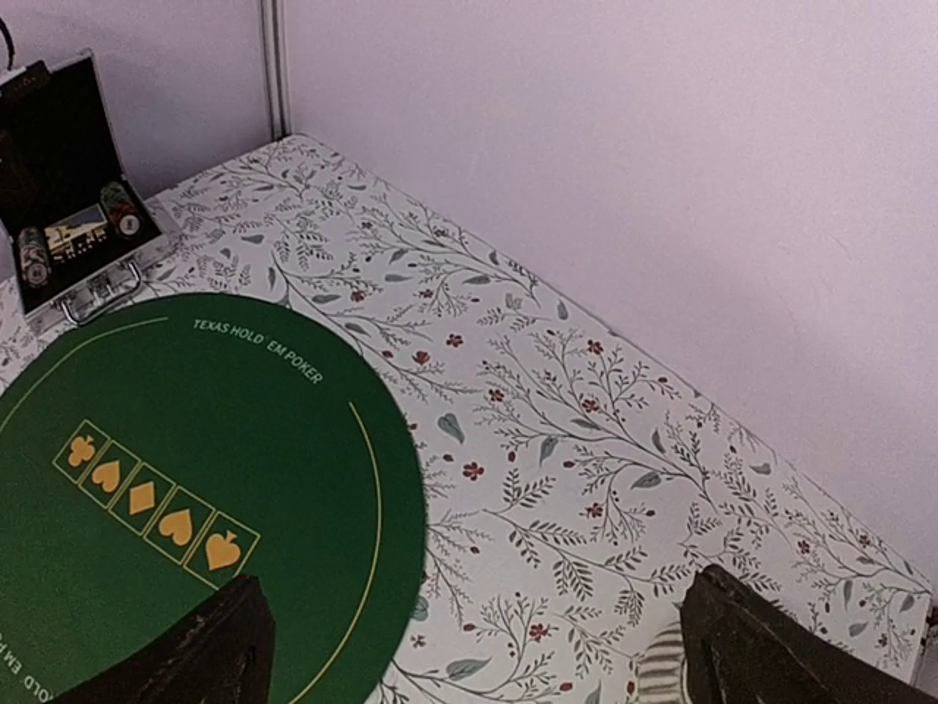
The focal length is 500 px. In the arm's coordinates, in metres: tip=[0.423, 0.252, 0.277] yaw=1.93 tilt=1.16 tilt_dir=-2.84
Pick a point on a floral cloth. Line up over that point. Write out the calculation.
Floral cloth: pixel (588, 480)
Where the gripper would land: (430, 677)
Gap right in the picture ≈ 0.131 m
Gap up in the picture ≈ 0.161 m
Picture right, in the arm's axes = (cos(yaw), sin(yaw)) = (cos(1.93), sin(1.93)) = (-0.352, 0.936)
Picture up, in the arm's axes = (-sin(yaw), cos(yaw)) = (-0.936, -0.352)
Move = gap right × picture right + gap up × picture up = 0.131 × (-0.352, 0.936) + 0.161 × (-0.936, -0.352) = (-0.197, 0.066) m
Target = tip + move = (0.423, 0.252) + (-0.197, 0.066) = (0.226, 0.318) m
Distance to move = √((-0.197)² + 0.066²) = 0.208 m
Lined up before moving (within 0.02 m)? 0.208 ≥ 0.02, so no
